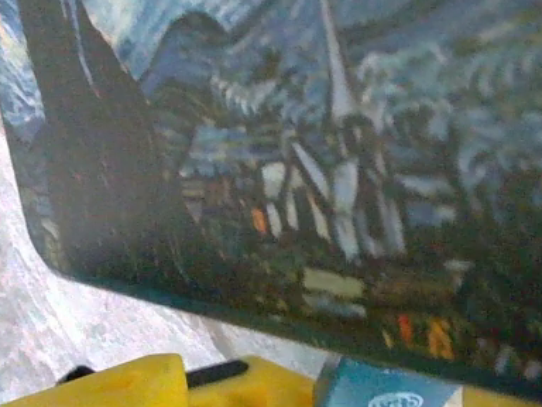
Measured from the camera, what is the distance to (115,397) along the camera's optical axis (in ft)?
0.260

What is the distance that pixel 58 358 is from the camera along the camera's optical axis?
0.390m

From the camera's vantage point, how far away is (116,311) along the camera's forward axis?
29.5 centimetres

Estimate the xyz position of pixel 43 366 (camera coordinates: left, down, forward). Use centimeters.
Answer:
(16.3, 11.7, 42.0)

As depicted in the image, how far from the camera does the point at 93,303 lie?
1.040ft

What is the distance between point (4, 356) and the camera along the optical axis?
1.641ft

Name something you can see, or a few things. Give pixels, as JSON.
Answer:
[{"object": "small blue padlock", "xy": [381, 400]}]

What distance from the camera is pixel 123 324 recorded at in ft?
0.960

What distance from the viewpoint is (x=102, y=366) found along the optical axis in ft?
1.080

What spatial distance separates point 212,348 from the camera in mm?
230
